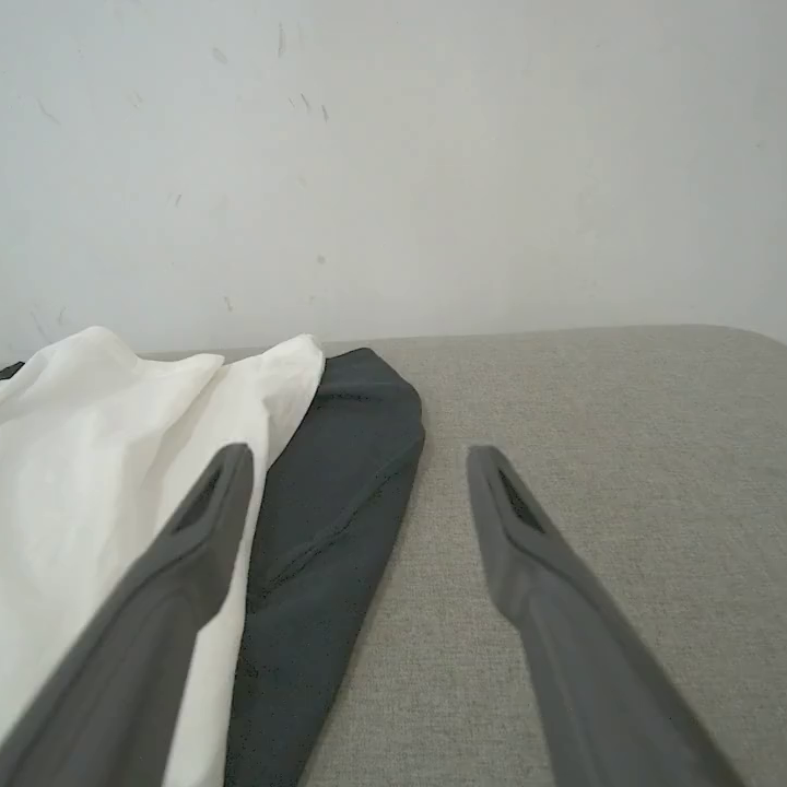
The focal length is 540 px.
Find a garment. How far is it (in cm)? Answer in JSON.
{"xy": [339, 484], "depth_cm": 31.4}
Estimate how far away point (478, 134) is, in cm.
55.1
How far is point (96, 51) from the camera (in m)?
0.532
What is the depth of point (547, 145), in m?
0.551
